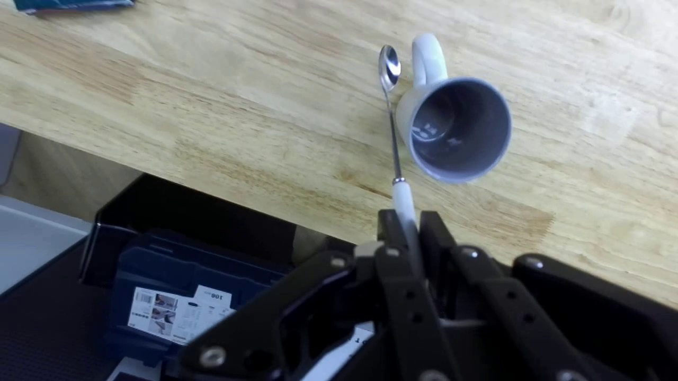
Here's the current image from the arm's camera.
Input: Looking at this photo, what's the depth of pixel (114,200)?
Output: approx. 83.0 centimetres
Input: Tell me if the label at (183,319) is nearer to the camera than 100 centimetres. Yes or no?
Output: yes
Input: How far is the case at (180,263) from where the picture was taken?
Output: approx. 72.0 centimetres
Input: Is pixel (185,76) nearer than 60 centimetres to the camera or not? Yes or no?
Output: yes
Input: I'm wondering how far the case at (180,263) is from the label at (183,319).
Output: approx. 12.2 centimetres
Input: Guess how far pixel (16,28) is from the lens.
Output: approx. 40.4 centimetres
Input: What is the distance between the camera and pixel (134,107)?
Output: approx. 42.8 centimetres
